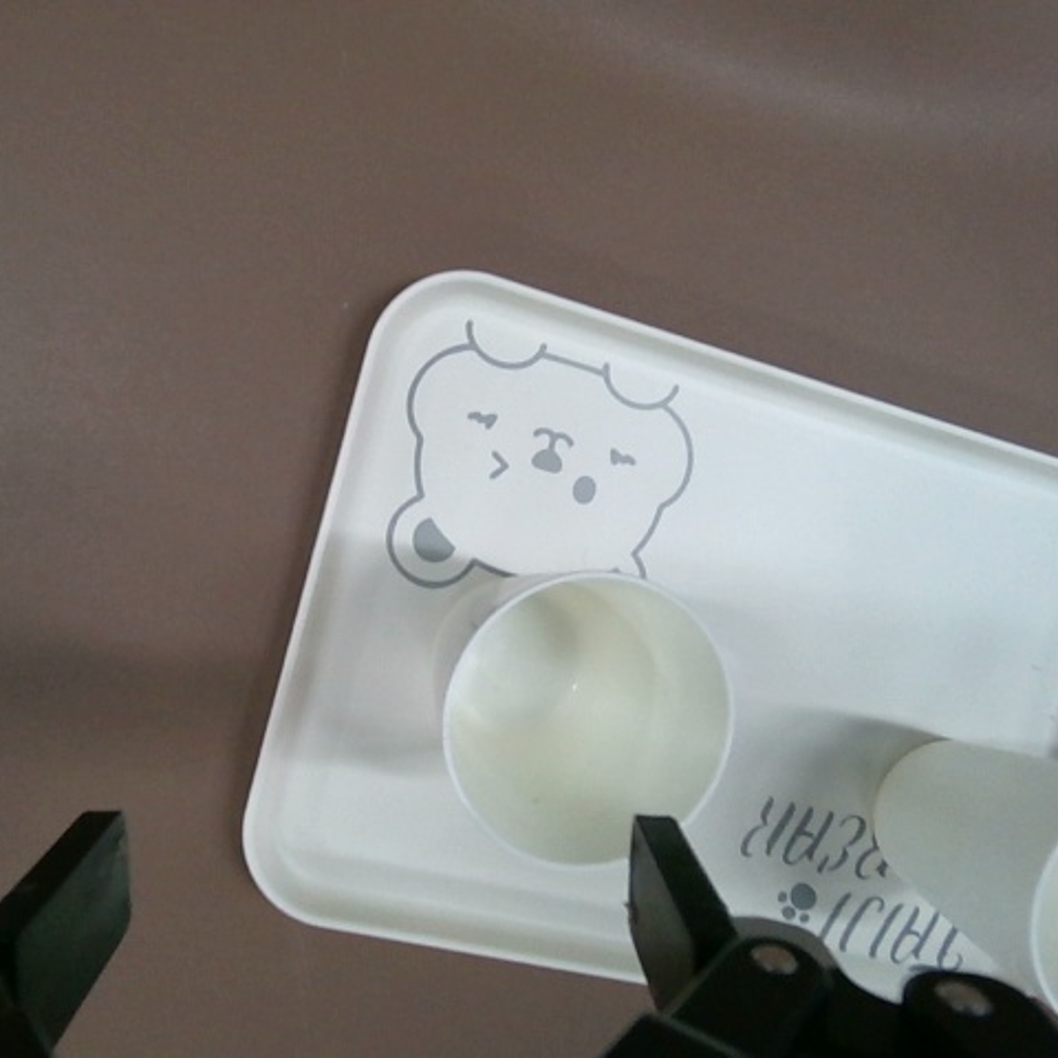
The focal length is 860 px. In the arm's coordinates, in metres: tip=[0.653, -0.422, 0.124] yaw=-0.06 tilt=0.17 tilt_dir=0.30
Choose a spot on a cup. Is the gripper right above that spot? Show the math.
Cup: pixel (589, 715)
Where the gripper would land: (344, 714)
Error right in the image: about 0.080 m
Error up in the image: about -0.001 m
Image right, in the arm's axes = (cos(yaw), sin(yaw)) = (cos(-0.06), sin(-0.06)) = (0.998, -0.060)
Image up, in the arm's axes = (-sin(yaw), cos(yaw)) = (0.060, 0.998)
Move = error right * image right + error up * image up = 0.080 * (0.998, -0.060) + (-0.001) * (0.060, 0.998) = (0.080, -0.006) m
Target = tip + move = (0.653, -0.422) + (0.080, -0.006) = (0.733, -0.428) m
Distance to move = sqrt(0.080^2 + (-0.006)^2) = 0.080 m
Lined up (within 0.02 m)? 0.080 >= 0.02, so no
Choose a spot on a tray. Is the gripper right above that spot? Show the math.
Tray: pixel (902, 578)
Where the gripper would land: (344, 714)
Error right in the image: about 0.209 m
Error up in the image: about 0.039 m
Image right, in the arm's axes = (cos(yaw), sin(yaw)) = (cos(-0.06), sin(-0.06)) = (0.998, -0.060)
Image up, in the arm's axes = (-sin(yaw), cos(yaw)) = (0.060, 0.998)
Move = error right * image right + error up * image up = 0.209 * (0.998, -0.060) + 0.039 * (0.060, 0.998) = (0.211, 0.026) m
Target = tip + move = (0.653, -0.422) + (0.211, 0.026) = (0.864, -0.396) m
Distance to move = sqrt(0.211^2 + 0.026^2) = 0.213 m
Lined up (within 0.02 m)? 0.213 >= 0.02, so no
